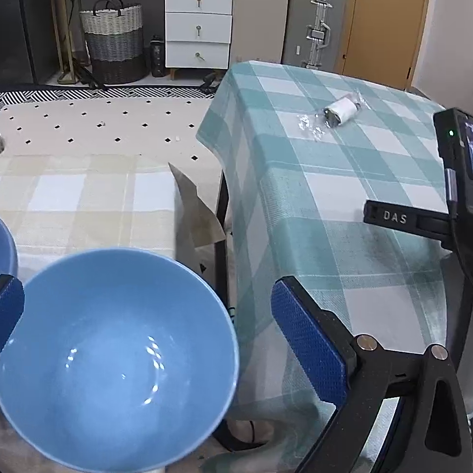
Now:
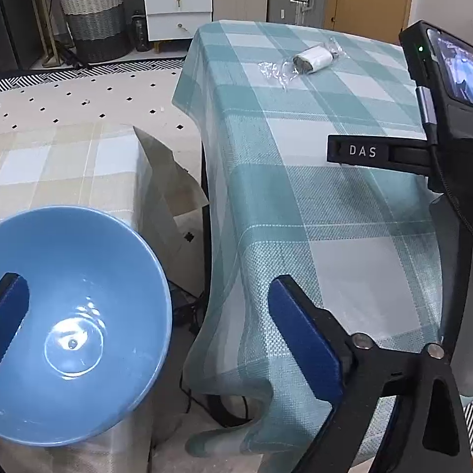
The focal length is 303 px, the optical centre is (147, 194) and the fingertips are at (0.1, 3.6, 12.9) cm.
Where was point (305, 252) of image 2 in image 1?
[341, 299]
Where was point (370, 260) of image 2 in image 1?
[390, 305]
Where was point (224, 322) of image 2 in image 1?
[259, 355]
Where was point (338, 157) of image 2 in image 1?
[373, 220]
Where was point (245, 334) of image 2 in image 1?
[289, 367]
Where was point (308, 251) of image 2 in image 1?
[343, 298]
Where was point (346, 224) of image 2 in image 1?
[372, 274]
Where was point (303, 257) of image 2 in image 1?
[339, 303]
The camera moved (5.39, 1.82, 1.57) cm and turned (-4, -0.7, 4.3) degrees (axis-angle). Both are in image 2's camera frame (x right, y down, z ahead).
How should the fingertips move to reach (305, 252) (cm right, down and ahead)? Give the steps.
In image 1: (341, 299)
Lens distortion: too large to triangulate
Depth by eye ≈ 17.5 cm
Right of the camera ≈ 10.3 cm
Down from the camera ≈ 3.8 cm
From the fingertips = (right, down, depth) − fingertips = (10.3, 3.8, 17.5) − (0.1, 3.6, 12.9) = (10.2, 0.2, 4.6) cm
Between the fingers? no
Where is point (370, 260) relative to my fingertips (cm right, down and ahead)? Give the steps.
In image 1: (390, 305)
Lens distortion: too large to triangulate
Depth by eye ≈ 16.2 cm
Right of the camera ≈ 15.3 cm
Down from the camera ≈ 4.5 cm
From the fingertips = (right, down, depth) − fingertips = (15.3, 4.5, 16.2) − (0.1, 3.6, 12.9) = (15.2, 0.9, 3.3) cm
Between the fingers? no
